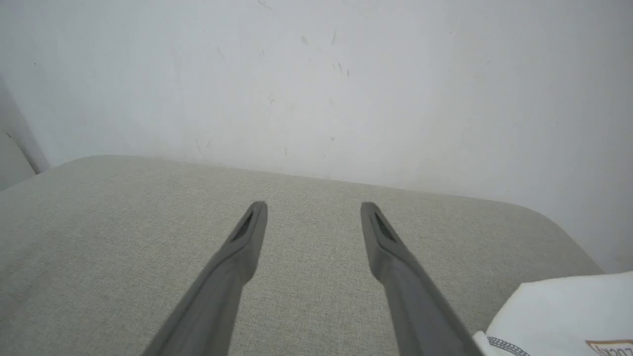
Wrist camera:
How far off is point (131, 47) from whoever took this picture? Use a full sentence.
=> The estimated depth of point (131, 47) from the camera is 546 millimeters.
the shirt at (564, 317) or point (275, 37) nearer to camera
Use a full sentence.
=> When the shirt at (564, 317) and point (275, 37) are compared by distance to the camera, the closer is the shirt at (564, 317).
How far from the camera would you say point (503, 15) is? Tell me briefly.
=> Point (503, 15) sits 423 millimeters from the camera.
In terms of distance from the camera, by what margin does point (506, 83) exceed point (554, 325)? Use a full sentence.
=> The depth gap between point (554, 325) and the farther point (506, 83) is 273 millimeters.
What's the distance from my viewpoint to point (205, 71)? Tell me briefly.
=> Point (205, 71) lies at roughly 552 millimeters from the camera.
What depth would a depth sensor at the camera report for point (329, 155)? Tell me briefly.
=> The image puts point (329, 155) at a depth of 628 millimeters.
